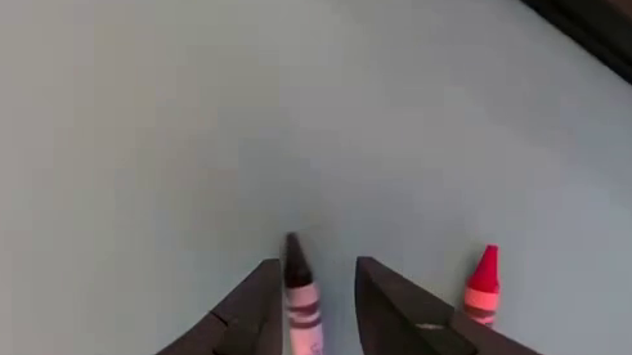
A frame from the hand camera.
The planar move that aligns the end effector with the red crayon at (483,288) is 4.5 cm to the right and 0.3 cm down.
